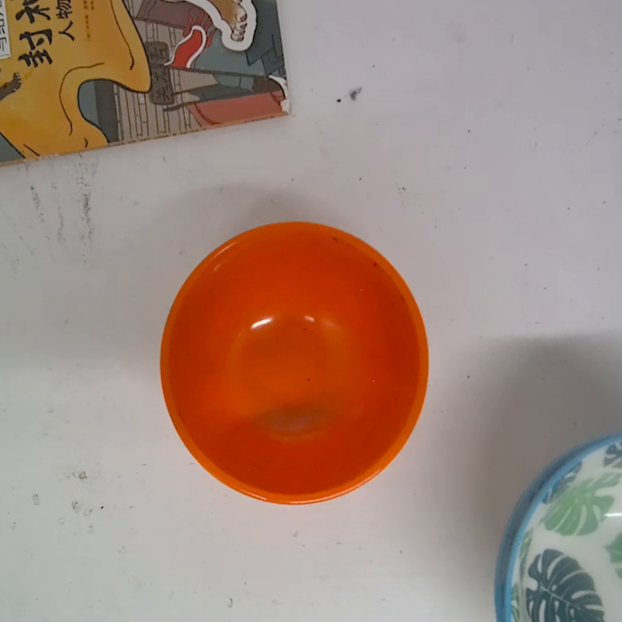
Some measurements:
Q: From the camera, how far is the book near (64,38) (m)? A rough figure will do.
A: roughly 0.30m
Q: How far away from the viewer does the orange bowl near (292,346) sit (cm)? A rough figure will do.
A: roughly 26cm
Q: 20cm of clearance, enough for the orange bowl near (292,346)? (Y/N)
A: Y
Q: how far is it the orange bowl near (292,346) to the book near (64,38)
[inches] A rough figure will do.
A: roughly 8in
